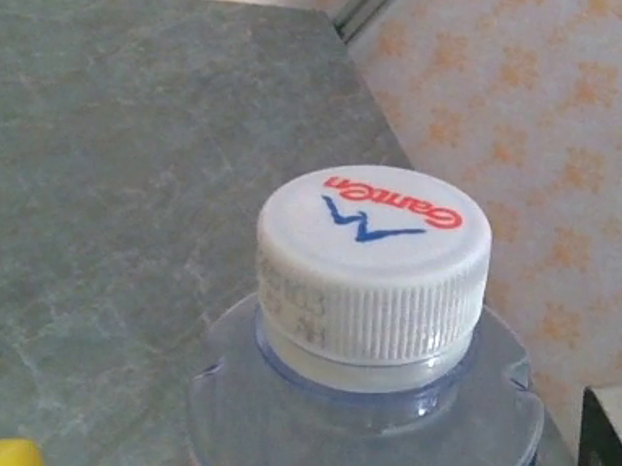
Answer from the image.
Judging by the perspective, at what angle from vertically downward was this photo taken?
47°.
